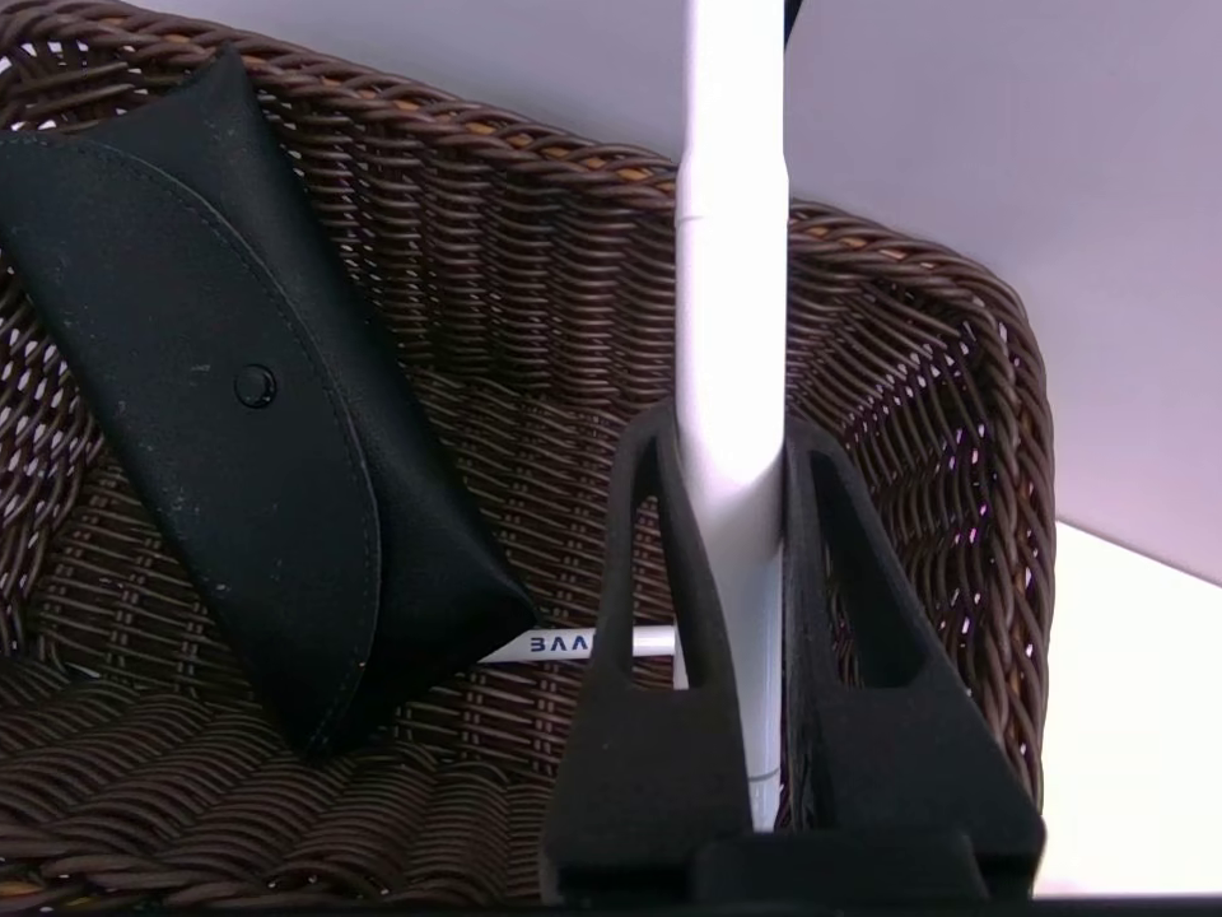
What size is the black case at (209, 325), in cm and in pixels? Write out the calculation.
Real size ~ 16.2 cm
Opposite edges: (101, 123), (409, 697)
Size in the image = sqrt((409 - 101)**2 + (697 - 123)**2) = 651 px
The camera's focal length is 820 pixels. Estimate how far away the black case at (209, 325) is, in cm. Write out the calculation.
Depth = focal length * real size / size in the image = 820 * 16.2 / 651 = 20.4 cm
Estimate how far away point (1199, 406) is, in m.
0.25
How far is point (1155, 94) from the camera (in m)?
0.17
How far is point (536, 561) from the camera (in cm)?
27.6
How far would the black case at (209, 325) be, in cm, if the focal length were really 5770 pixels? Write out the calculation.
Depth = focal length * real size / size in the image = 5770 * 16.2 / 651 = 143.6 cm
